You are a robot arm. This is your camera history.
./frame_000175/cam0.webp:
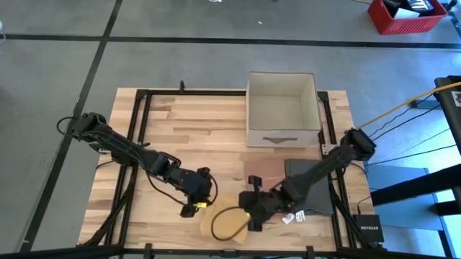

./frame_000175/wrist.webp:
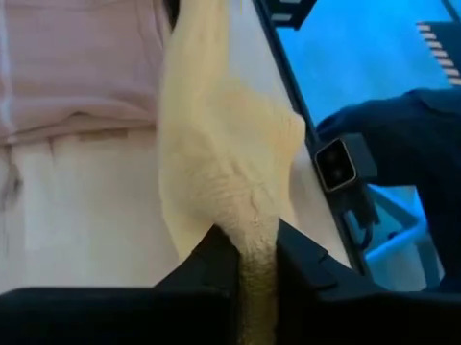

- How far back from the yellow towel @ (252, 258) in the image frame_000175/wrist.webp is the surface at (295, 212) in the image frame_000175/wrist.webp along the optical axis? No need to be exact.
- 0.23 m
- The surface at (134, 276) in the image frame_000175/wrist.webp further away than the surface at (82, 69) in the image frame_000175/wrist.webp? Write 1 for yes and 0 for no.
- 0
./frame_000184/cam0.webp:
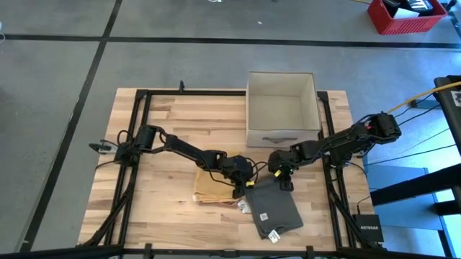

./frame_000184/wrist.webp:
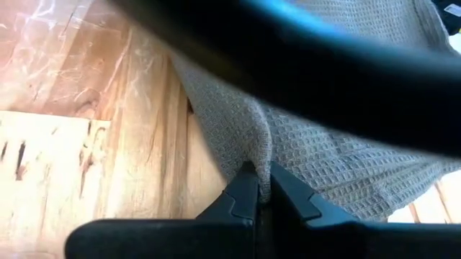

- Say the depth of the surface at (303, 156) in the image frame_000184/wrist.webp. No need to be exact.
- 0.12 m
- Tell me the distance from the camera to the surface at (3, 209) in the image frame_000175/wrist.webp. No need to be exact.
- 0.23 m
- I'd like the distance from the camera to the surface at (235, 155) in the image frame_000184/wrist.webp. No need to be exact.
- 0.11 m
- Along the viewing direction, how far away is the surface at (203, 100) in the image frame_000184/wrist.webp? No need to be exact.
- 0.12 m
